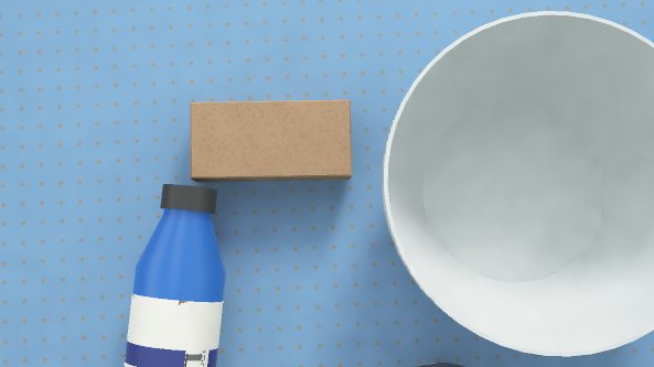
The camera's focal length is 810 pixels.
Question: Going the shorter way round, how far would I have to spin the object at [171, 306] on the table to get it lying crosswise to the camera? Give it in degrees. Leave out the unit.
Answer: 85

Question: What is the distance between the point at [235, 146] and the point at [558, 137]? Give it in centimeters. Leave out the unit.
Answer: 18.5

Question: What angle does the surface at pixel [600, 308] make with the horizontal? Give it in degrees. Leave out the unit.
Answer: 68

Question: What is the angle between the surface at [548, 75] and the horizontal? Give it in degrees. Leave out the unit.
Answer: 58

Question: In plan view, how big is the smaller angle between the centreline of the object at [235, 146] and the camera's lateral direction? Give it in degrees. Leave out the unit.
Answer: 1

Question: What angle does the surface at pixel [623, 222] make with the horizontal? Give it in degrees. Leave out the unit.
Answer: 54

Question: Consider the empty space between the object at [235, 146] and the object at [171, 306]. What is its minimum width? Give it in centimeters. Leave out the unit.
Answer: 0.5

